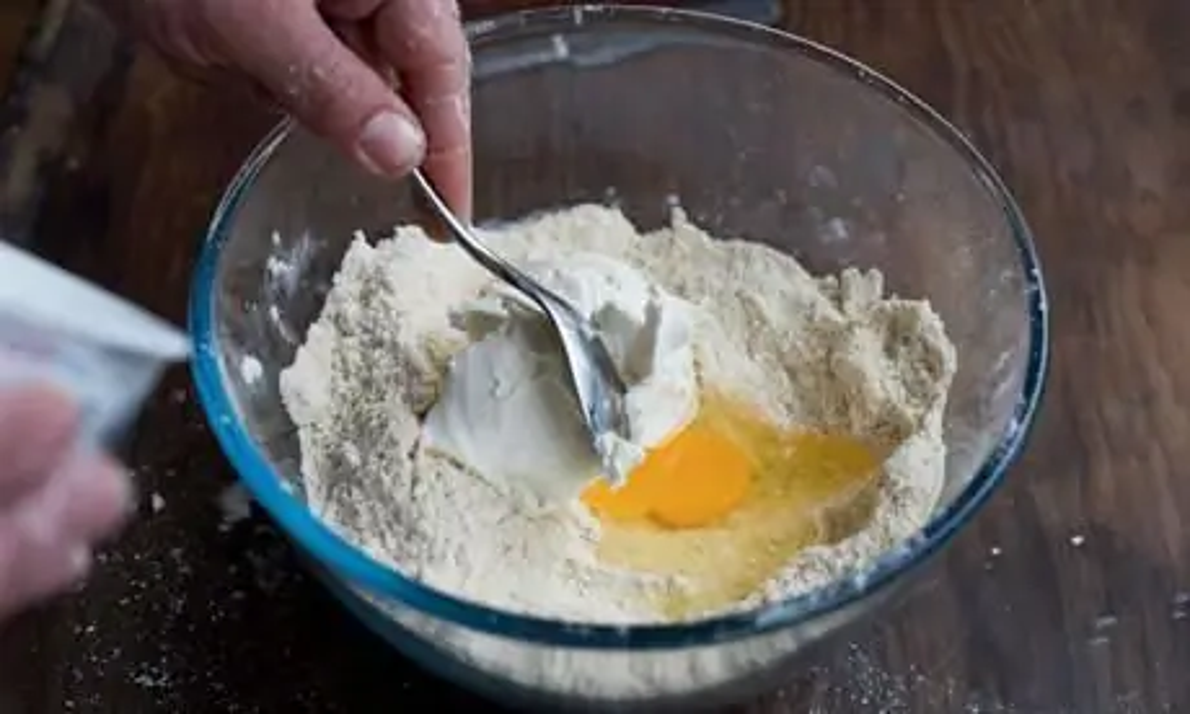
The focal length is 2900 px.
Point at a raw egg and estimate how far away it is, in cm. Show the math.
Location: (733, 503)
Edges: (598, 547), (880, 459)
Apparent span = √((880 - 598)² + (547 - 459)²) = 295 px
Real span ≈ 7.6 cm
Distance = focal length · real span / apparent span = 2900 · 7.6 / 295 = 74.7 cm
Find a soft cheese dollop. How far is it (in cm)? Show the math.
Location: (536, 389)
Edges: (430, 446), (692, 309)
Apparent span = √((692 - 430)² + (446 - 309)²) = 296 px
Real span ≈ 7.6 cm
Distance = focal length · real span / apparent span = 2900 · 7.6 / 296 = 74.5 cm
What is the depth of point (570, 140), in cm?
84.6
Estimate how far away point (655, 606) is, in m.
0.722
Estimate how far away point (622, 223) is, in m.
0.828
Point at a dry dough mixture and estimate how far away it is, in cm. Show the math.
Location: (733, 350)
Edges: (298, 433), (950, 376)
Apparent span = √((950 - 298)² + (433 - 376)²) = 654 px
Real span ≈ 17.4 cm
Distance = focal length · real span / apparent span = 2900 · 17.4 / 654 = 77.2 cm
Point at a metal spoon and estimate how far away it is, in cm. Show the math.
Location: (570, 335)
Edges: (420, 169), (627, 474)
Apparent span = √((627 - 420)² + (474 - 169)²) = 369 px
Real span ≈ 9.5 cm
Distance = focal length · real span / apparent span = 2900 · 9.5 / 369 = 74.7 cm
